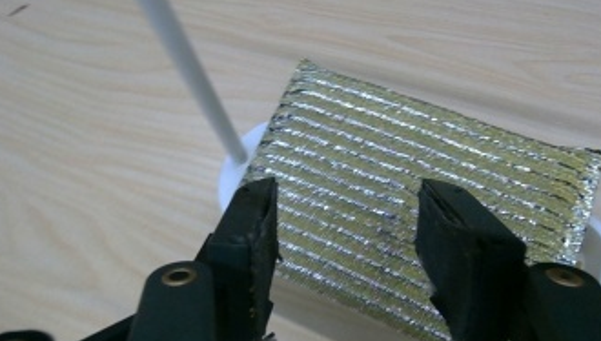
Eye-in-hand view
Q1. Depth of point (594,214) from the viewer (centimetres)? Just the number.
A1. 17.2

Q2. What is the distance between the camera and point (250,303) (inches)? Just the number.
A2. 2.9

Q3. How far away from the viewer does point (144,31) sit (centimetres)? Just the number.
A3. 27.7

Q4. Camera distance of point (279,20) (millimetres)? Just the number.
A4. 261

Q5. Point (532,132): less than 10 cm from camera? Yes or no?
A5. no

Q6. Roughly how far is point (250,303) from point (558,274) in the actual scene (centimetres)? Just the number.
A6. 5.5

